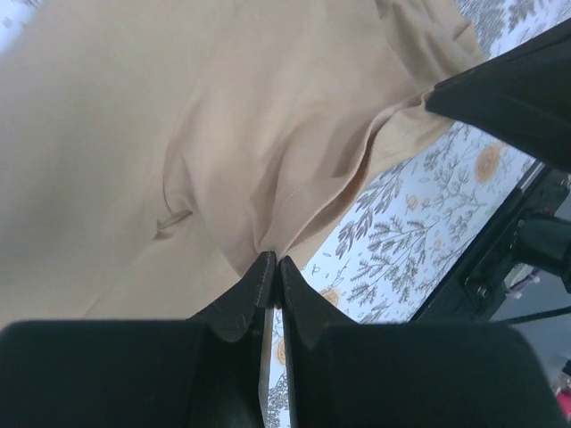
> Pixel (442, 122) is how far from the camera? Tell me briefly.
That's 21.8 cm.
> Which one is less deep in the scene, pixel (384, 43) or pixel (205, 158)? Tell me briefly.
Pixel (205, 158).
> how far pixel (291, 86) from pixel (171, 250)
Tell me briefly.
About 12.4 cm.
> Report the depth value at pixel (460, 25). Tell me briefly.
The depth is 27.6 cm.
